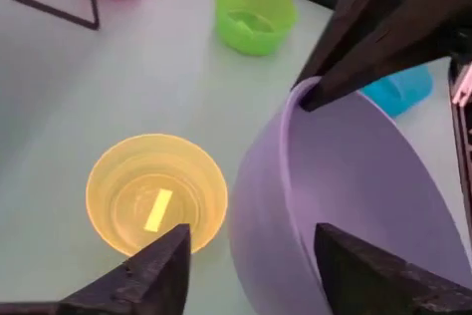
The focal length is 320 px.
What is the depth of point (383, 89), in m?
0.464
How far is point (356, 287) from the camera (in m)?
0.079
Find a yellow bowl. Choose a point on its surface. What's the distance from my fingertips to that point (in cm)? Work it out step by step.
Where the fingertips would meet: at (253, 239), depth: about 11.0 cm
Yellow bowl: at (155, 185), depth: about 32.3 cm
Forward = object depth - fingertip depth = 32.3 - 11.0 = 21.3 cm
Right of the fingertips: about -7.8 cm
Down from the fingertips: about -1.6 cm
Straight-line distance = sqrt(forward^2 + right^2 + down^2) = sqrt(21.3^2 + (-7.8)^2 + (-1.6)^2) = 22.7 cm
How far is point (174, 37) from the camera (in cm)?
45.7
